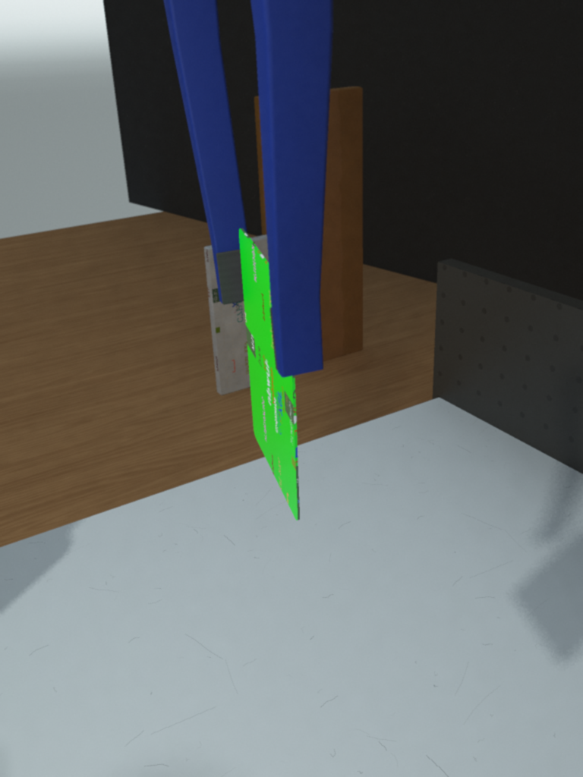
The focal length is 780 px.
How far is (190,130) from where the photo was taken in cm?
27.0

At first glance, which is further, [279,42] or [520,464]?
[520,464]

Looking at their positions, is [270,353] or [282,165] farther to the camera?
[270,353]

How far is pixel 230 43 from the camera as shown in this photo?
13.105 feet

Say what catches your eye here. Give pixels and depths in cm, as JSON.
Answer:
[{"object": "card", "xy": [267, 380], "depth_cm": 26.4}]

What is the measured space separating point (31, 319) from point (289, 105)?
10.724 ft

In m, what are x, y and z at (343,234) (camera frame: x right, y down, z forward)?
(0.172, -0.508, 2.593)

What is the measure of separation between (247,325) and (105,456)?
2.005 m

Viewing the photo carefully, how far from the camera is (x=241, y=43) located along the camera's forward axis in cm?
393.0

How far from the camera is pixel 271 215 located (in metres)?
0.193

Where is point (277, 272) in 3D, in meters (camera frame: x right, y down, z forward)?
(-0.004, -0.030, 0.201)

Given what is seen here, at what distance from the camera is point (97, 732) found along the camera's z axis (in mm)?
513

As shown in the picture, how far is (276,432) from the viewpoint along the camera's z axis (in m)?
0.267

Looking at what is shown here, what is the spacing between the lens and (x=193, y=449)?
87.41 inches

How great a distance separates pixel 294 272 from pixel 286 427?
0.064 m

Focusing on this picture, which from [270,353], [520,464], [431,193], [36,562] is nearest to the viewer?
[270,353]

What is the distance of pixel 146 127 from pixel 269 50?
16.341ft

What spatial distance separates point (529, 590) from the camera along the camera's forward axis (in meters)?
0.619
